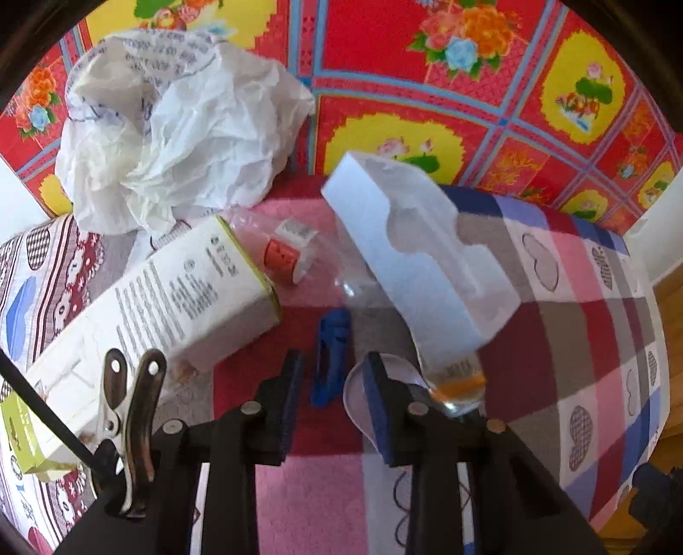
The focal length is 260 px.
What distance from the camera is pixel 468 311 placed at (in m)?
0.09

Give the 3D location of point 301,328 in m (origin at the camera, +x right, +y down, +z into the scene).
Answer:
(-0.016, 0.019, 0.138)

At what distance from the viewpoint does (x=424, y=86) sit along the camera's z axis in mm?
123

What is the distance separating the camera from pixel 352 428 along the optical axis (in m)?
0.12

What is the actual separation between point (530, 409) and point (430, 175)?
19.7cm

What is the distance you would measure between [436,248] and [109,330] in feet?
0.59

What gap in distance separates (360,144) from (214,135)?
0.11 meters

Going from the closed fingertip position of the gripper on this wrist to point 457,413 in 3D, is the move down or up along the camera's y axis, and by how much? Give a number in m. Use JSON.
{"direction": "down", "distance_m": 0.026}

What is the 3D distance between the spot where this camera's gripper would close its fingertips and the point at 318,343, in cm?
1.1

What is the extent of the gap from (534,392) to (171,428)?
0.665ft

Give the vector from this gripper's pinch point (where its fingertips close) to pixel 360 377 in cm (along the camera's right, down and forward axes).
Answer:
(1.5, 0.9, -0.1)

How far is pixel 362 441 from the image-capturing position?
4.57 inches

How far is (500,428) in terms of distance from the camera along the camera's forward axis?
6.4cm

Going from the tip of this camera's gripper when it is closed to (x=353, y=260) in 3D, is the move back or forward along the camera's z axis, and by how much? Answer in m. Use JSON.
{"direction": "forward", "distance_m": 0.028}

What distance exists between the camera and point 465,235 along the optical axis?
0.581ft

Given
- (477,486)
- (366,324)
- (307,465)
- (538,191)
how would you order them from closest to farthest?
(477,486) < (307,465) < (366,324) < (538,191)

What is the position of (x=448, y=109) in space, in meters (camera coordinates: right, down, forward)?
(0.081, -0.127, 0.137)

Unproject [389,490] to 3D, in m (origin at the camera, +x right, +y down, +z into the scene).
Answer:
(0.030, 0.103, 0.105)

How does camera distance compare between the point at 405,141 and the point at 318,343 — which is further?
the point at 405,141

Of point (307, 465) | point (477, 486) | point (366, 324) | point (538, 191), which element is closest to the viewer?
point (477, 486)

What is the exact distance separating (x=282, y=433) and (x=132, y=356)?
0.07 m

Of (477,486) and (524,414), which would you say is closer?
(477,486)

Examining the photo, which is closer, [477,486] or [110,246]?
[477,486]

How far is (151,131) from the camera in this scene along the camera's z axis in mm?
96

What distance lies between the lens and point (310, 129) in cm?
15.5

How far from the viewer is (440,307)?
0.325 ft
